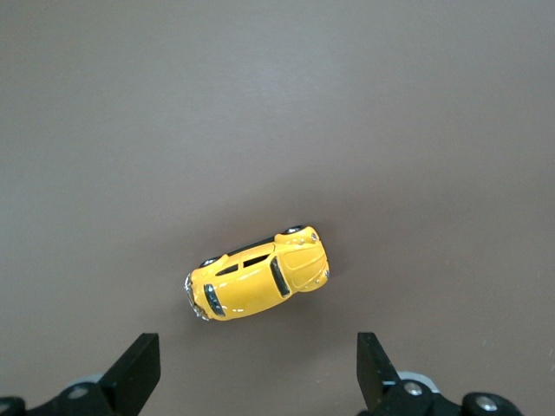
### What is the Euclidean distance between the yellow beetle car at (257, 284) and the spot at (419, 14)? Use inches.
8.9 inches

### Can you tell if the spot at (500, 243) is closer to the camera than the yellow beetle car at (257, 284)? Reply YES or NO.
NO

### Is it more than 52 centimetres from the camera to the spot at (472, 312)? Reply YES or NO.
NO

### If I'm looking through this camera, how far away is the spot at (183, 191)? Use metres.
0.254 metres

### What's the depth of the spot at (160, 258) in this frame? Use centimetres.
26.2 centimetres

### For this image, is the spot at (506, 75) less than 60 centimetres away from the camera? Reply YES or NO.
YES

